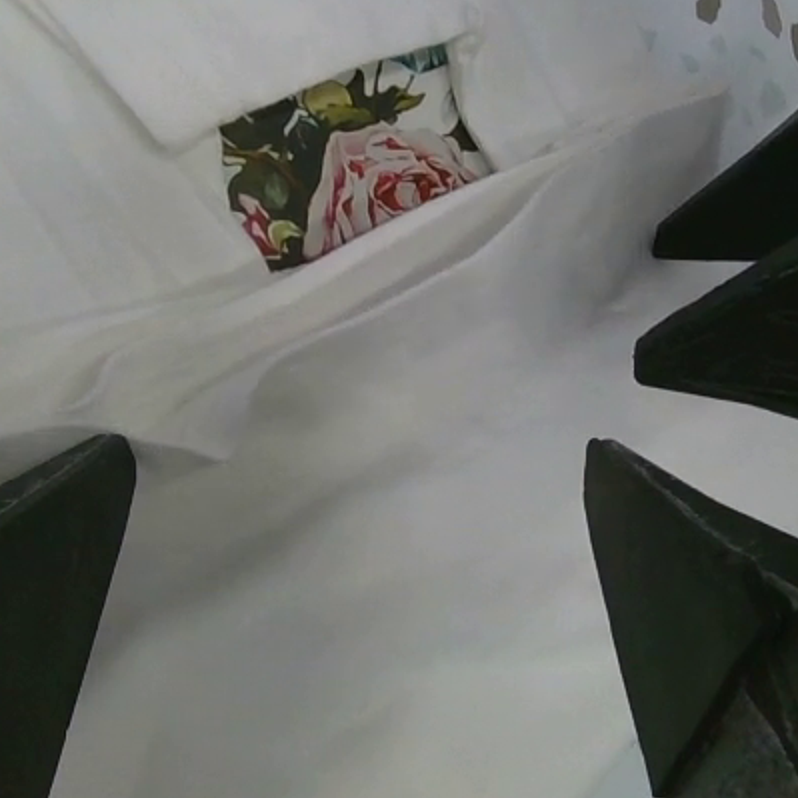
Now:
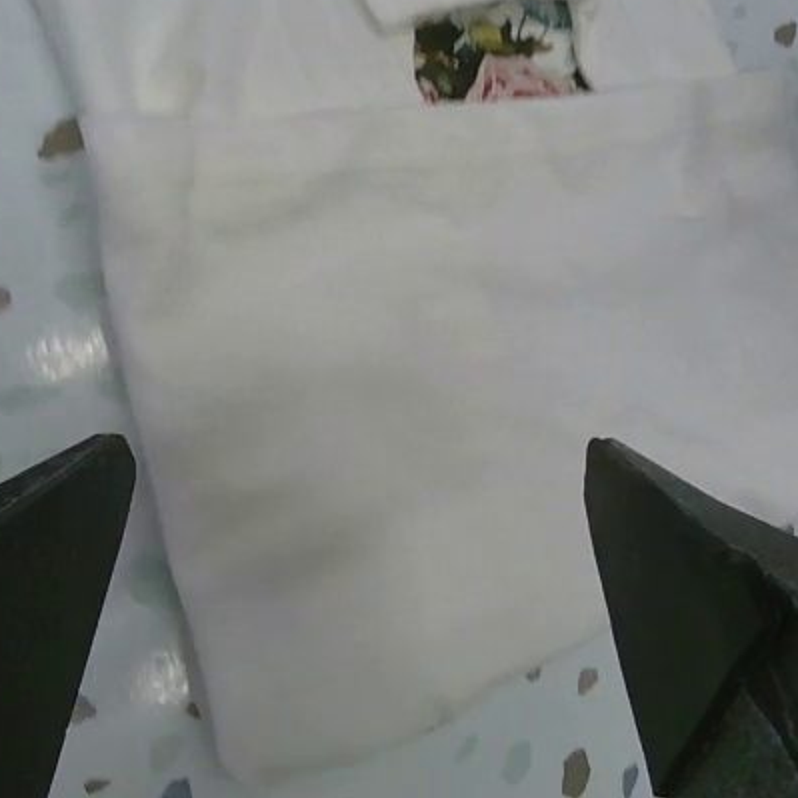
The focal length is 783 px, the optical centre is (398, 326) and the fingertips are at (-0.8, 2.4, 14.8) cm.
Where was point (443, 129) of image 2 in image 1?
[288, 319]
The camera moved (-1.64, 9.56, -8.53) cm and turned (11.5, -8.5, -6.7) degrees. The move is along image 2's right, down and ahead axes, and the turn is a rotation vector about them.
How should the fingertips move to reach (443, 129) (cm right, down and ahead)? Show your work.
Same point in image 1: (288, 319)
Lens distortion: small
With the camera's turn undone = (288, 319) rotated by (-11.5, 8.5, 6.7) degrees = (396, 471)
Shift in y = 471 - 129 = 342 px
Pixels from centre = 471 - 326 = 145 px
Depth = (focal length * move down - pixels from centre * move ahead) / shift = (783 * 9.56 - 145 * (-8.53)) / 342 = (7485.48 - (-1236.85)) / 342 = 8722.33 / 342 = 25.5 cm
Right of the camera = (x - centre x) * depth / focal length = (443 - 398) * 25.5 / 783 = 1.5 cm
Down from the camera = (y - centre y) * depth / focal length = (129 - 326) * 25.5 / 783 = -6.4 cm
From the fingertips = (right, down, depth) - fingertips = (1.5, -6.4, 25.5) - (-0.8, 2.4, 14.8) = (2.3, -8.8, 10.7) cm
Is that point where the fingertips would close? no
